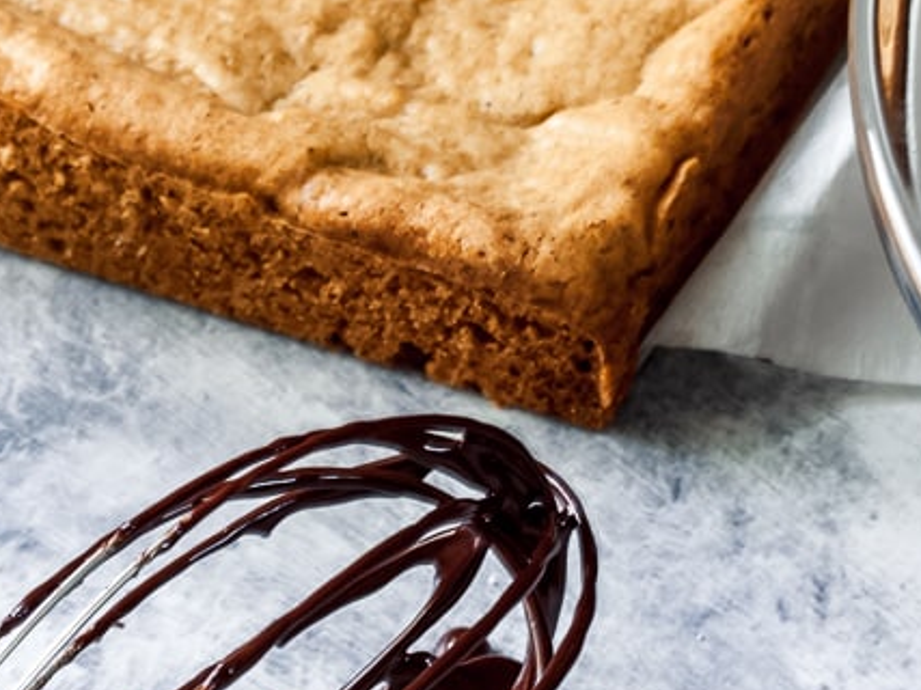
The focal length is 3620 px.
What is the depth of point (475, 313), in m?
0.502
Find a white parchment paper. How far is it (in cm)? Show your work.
Location: (805, 270)
Endpoints: (805, 371), (825, 87)
Apparent span = sqrt((825 - 805)^2 + (371 - 87)^2) = 285 px
Actual span: about 4.0 cm
Distance = focal length * actual span / apparent span = 3620 * 4.0 / 285 = 50.8 cm
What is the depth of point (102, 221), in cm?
52.2
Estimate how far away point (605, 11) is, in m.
0.516
